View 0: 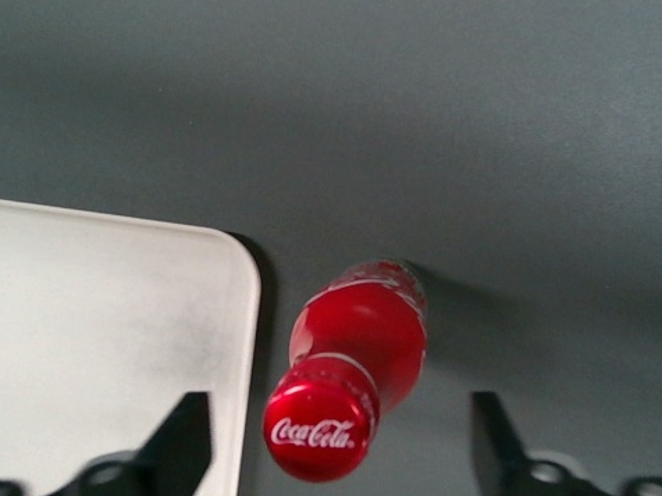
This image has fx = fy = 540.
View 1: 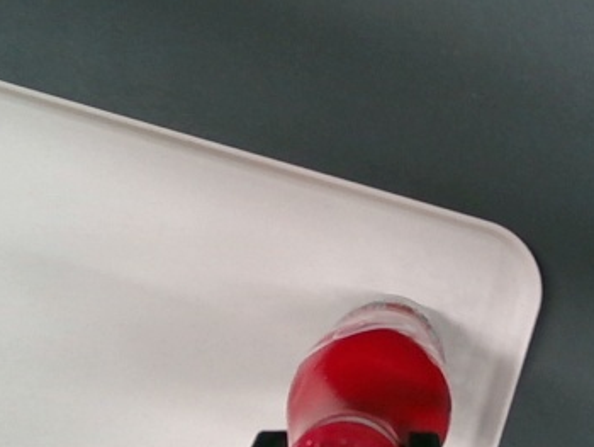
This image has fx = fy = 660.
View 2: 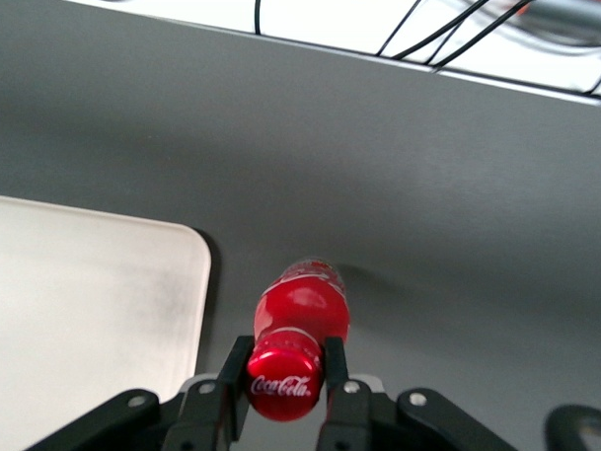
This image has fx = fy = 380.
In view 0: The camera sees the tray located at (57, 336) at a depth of 344 mm.
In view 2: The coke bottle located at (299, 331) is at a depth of 145 mm.
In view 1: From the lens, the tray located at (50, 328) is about 361 mm away.
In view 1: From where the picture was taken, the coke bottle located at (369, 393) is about 174 mm away.
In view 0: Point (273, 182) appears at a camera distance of 316 mm.
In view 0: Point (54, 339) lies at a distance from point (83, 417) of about 52 mm.
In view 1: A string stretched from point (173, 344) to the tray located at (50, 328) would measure 67 mm.
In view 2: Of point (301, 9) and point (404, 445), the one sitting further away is point (301, 9).
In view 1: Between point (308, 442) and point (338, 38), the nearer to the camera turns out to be point (308, 442).
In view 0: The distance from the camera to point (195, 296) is 328 mm.
